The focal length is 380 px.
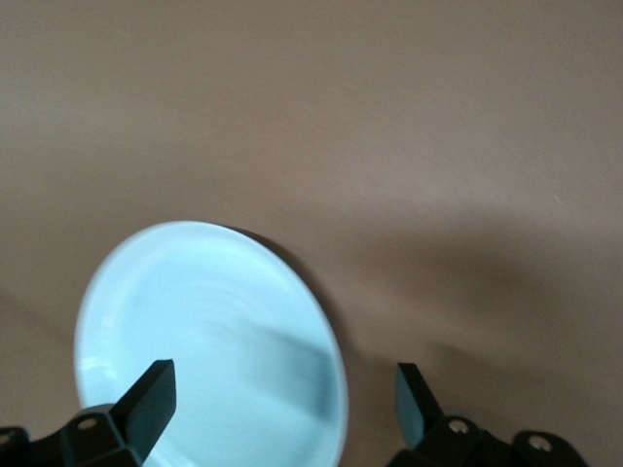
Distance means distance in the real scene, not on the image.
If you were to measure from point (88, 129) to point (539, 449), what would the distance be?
30.3 cm

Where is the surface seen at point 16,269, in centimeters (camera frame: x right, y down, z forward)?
(-23.6, 2.8, 29.6)

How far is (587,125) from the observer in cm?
16.1

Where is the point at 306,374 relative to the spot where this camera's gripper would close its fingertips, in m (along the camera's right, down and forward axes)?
(0.006, 0.017, 0.044)

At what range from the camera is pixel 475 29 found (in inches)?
6.88

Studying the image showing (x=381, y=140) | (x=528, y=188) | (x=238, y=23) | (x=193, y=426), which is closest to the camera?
(x=528, y=188)

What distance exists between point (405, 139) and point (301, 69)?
0.07 meters

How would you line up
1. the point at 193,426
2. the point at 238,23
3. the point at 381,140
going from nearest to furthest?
1. the point at 381,140
2. the point at 238,23
3. the point at 193,426

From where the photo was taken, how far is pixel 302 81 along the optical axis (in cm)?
20.6

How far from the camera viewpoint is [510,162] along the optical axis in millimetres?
171

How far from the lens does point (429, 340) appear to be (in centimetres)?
18.7

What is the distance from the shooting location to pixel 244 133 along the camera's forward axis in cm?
21.9

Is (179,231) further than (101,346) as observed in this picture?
No

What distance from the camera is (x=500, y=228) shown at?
17.4cm

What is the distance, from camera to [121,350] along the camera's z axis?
0.25m

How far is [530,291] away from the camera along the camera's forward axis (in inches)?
6.72

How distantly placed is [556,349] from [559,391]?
1.9 centimetres

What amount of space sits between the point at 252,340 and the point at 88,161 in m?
0.17

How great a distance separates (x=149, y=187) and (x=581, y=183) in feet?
0.79

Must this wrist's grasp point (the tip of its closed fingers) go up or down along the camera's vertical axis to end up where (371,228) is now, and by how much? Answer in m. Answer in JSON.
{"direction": "up", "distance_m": 0.063}

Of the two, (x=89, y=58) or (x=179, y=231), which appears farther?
(x=89, y=58)

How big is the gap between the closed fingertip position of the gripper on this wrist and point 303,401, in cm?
5.7

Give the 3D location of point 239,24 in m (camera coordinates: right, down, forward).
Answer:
(-0.043, -0.123, 0.218)

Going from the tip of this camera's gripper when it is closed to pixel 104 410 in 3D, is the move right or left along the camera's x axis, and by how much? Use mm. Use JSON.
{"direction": "left", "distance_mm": 54}

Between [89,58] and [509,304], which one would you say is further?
[89,58]

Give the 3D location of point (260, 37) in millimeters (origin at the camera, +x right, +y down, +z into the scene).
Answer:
(-31, -113, 214)

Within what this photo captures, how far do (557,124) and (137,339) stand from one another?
0.27 meters
